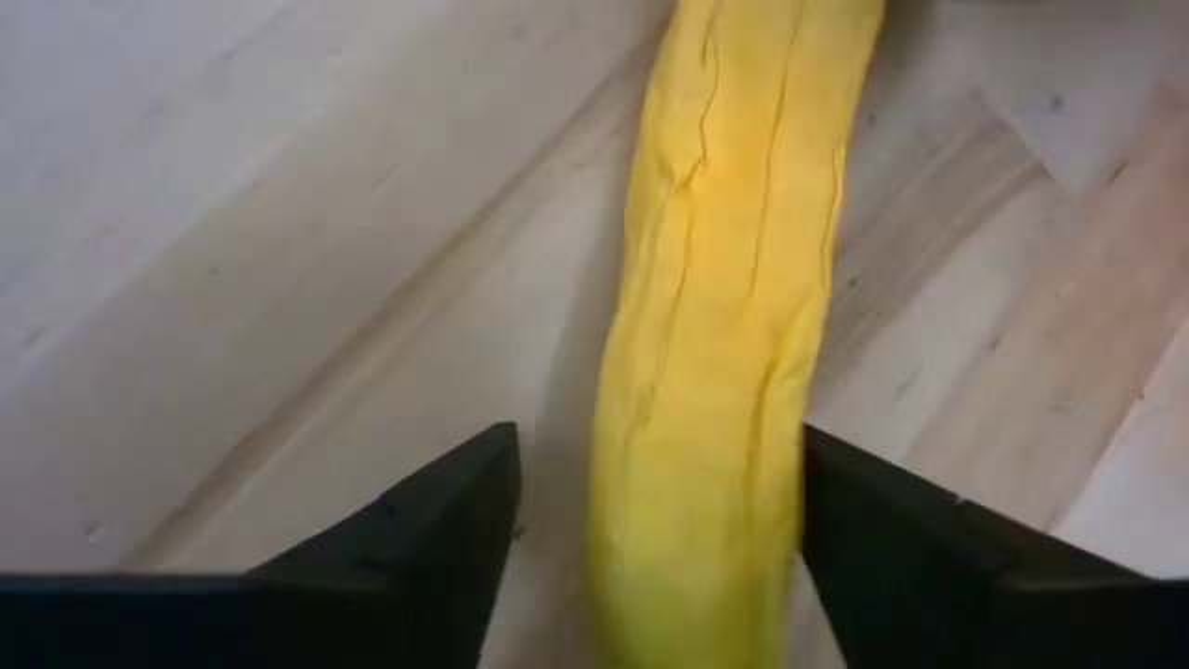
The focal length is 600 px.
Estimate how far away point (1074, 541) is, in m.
0.14
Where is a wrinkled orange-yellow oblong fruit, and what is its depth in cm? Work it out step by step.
Pixel: (762, 65)
Opposite edges: (617, 312), (817, 344)
Size in pixels = sqrt((817 - 617)**2 + (344 - 312)**2) = 203 px
True size ~ 3.4 cm
Distance from the camera = focal length * true size / size in pixels = 600 * 3.4 / 203 = 10.0 cm
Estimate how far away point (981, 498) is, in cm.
13.0
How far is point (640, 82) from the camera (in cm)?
11.8
